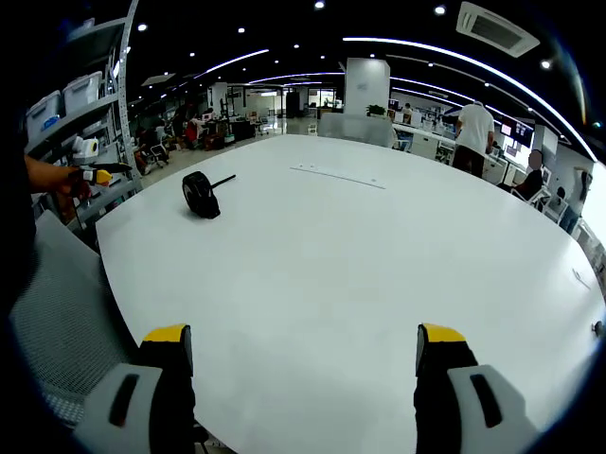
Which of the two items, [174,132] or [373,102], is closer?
[174,132]

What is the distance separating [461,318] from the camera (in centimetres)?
18.5

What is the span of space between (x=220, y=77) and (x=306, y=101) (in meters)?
2.945

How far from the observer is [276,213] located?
387 millimetres

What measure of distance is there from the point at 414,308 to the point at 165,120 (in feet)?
21.057

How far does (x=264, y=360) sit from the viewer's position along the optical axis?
16.6 centimetres

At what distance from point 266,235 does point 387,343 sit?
9.67 inches

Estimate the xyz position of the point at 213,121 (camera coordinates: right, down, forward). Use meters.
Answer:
(-2.186, -2.663, 3.865)

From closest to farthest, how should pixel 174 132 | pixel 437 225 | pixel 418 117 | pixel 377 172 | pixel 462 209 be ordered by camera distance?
pixel 437 225
pixel 462 209
pixel 377 172
pixel 174 132
pixel 418 117

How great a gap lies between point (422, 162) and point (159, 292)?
3.431 feet

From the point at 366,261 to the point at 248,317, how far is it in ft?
0.588

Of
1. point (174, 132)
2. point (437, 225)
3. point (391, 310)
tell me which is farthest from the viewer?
point (174, 132)

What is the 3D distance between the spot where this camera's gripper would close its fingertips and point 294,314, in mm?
93

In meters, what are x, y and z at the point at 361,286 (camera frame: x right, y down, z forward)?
(0.072, 0.069, 0.244)

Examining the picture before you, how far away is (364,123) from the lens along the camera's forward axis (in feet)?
3.356

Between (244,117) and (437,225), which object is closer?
(437,225)

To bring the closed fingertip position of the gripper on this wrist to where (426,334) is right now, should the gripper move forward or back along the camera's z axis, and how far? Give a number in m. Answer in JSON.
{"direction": "back", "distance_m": 0.057}

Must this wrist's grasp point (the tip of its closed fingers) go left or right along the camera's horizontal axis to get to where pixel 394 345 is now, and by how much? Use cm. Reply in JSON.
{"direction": "right", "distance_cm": 9.2}

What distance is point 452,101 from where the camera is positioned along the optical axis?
4013mm

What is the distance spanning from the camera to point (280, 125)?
517.8 cm

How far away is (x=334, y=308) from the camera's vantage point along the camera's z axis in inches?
8.59

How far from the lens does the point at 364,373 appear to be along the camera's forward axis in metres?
0.153

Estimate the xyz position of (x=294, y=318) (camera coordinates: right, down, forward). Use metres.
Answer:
(-0.011, 0.095, 0.208)

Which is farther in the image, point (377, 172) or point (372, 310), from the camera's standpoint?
point (377, 172)

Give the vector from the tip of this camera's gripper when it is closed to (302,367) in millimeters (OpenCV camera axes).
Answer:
(-7, 68, 36)

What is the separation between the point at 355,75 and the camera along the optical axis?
177.72 inches

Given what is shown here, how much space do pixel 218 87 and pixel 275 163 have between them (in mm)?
6322
